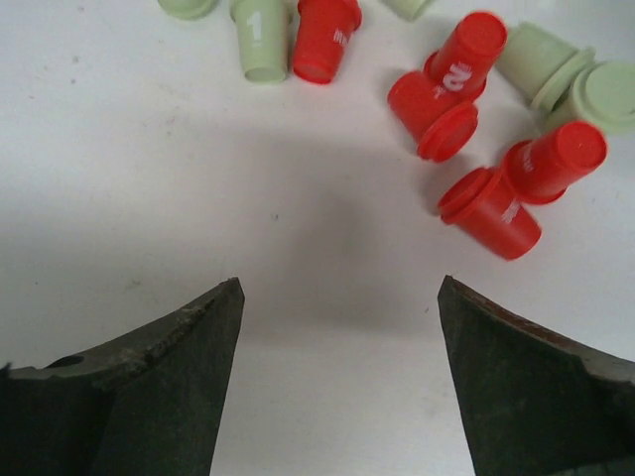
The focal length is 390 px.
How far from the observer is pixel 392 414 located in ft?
0.625

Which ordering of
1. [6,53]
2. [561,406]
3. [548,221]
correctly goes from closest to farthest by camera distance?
[561,406]
[548,221]
[6,53]

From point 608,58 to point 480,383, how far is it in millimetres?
232

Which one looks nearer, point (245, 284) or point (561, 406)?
point (561, 406)

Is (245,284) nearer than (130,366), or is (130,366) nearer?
(130,366)

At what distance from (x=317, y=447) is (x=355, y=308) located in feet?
0.229

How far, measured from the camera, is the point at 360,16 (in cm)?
21.2

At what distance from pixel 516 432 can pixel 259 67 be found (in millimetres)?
196

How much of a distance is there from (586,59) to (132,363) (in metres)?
0.238

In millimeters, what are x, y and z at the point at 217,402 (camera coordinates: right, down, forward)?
(-31, 50, 120)

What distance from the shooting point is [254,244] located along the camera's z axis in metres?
0.208

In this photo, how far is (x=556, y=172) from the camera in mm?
180

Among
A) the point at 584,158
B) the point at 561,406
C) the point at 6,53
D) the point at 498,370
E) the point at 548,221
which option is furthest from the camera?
the point at 6,53

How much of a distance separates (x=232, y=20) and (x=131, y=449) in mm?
217

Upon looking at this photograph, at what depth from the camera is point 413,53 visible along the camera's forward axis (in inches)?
9.04

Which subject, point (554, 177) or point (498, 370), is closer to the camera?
point (498, 370)

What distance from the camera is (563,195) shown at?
212mm

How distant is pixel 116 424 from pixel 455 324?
0.098 meters

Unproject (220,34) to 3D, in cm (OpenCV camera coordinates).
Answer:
(-5.9, -12.4, 23.2)

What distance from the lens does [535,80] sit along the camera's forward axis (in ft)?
0.677

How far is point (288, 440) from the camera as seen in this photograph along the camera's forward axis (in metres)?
0.189

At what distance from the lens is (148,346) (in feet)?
0.287

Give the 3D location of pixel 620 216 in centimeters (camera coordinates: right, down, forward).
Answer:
(16.4, -1.3, 20.9)
